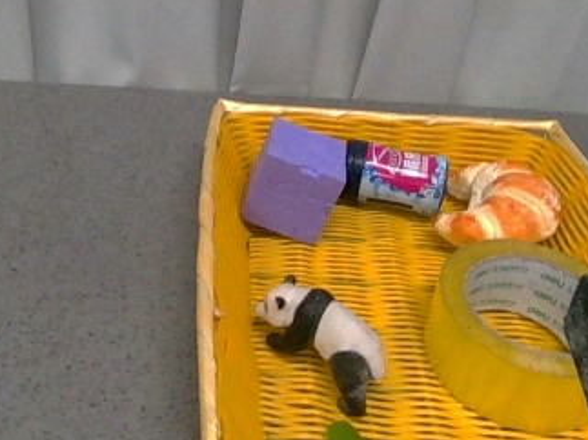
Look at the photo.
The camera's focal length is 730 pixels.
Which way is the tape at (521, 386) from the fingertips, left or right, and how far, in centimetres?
17.0 cm right.
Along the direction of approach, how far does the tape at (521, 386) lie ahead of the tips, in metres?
0.201 m.
